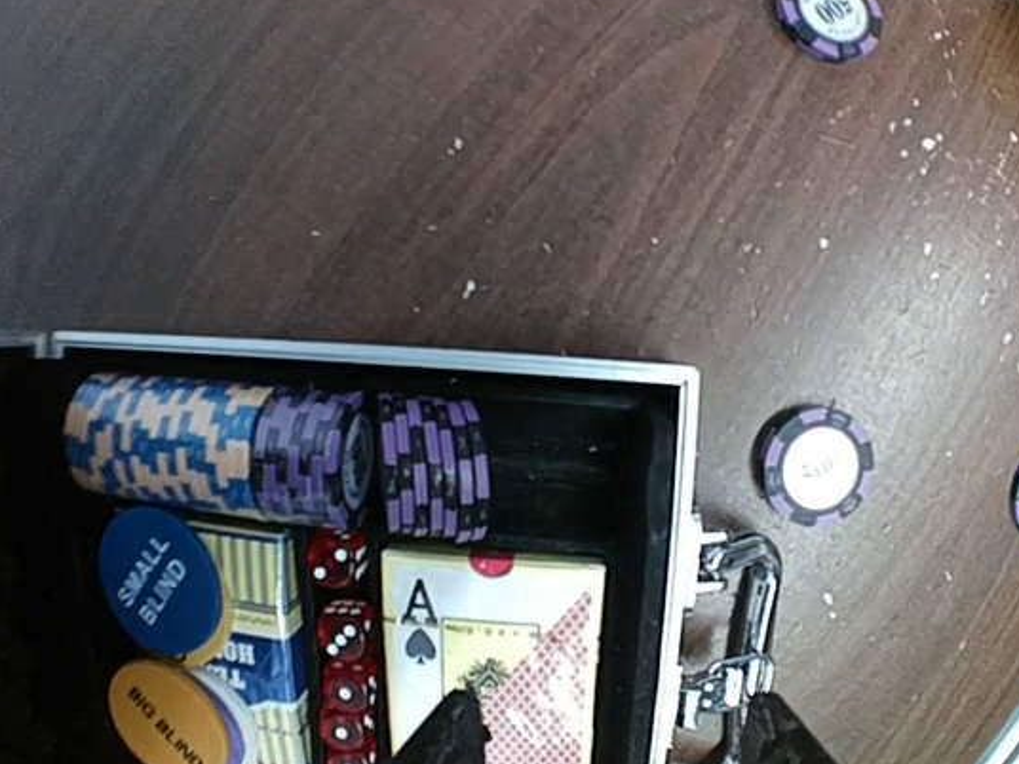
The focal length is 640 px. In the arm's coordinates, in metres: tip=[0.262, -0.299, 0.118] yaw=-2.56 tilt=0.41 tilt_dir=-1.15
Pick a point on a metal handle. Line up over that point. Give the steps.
Metal handle: pixel (723, 688)
Going straight down, the gripper lands at: (592, 574)
Offset right in the picture ≈ 0.042 m
Offset up in the picture ≈ -0.043 m
Picture right, in the arm's axes = (cos(yaw), sin(yaw)) = (cos(-2.56), sin(-2.56)) = (-0.836, -0.549)
Picture up, in the arm's axes = (-sin(yaw), cos(yaw)) = (0.549, -0.836)
Move = offset right × picture right + offset up × picture up = 0.042 × (-0.836, -0.549) + (-0.043) × (0.549, -0.836) = (-0.059, 0.013) m
Goal = tip + move = (0.262, -0.299) + (-0.059, 0.013) = (0.203, -0.286) m
Distance to move = √((-0.059)² + 0.013²) = 0.060 m
Lined up already (within 0.02 m)? 0.060 ≥ 0.02, so no
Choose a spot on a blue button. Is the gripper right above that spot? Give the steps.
Blue button: pixel (160, 574)
Going straight down, the gripper lands at: (592, 574)
Offset right in the picture ≈ -0.134 m
Offset up in the picture ≈ -0.004 m
Picture right, in the arm's axes = (cos(yaw), sin(yaw)) = (cos(-2.56), sin(-2.56)) = (-0.836, -0.549)
Picture up, in the arm's axes = (-sin(yaw), cos(yaw)) = (0.549, -0.836)
Move = offset right × picture right + offset up × picture up = -0.134 × (-0.836, -0.549) + (-0.004) × (0.549, -0.836) = (0.110, 0.077) m
Goal = tip + move = (0.262, -0.299) + (0.110, 0.077) = (0.372, -0.222) m
Distance to move = √(0.110² + 0.077²) = 0.134 m
Lined up (within 0.02 m)? 0.134 ≥ 0.02, so no
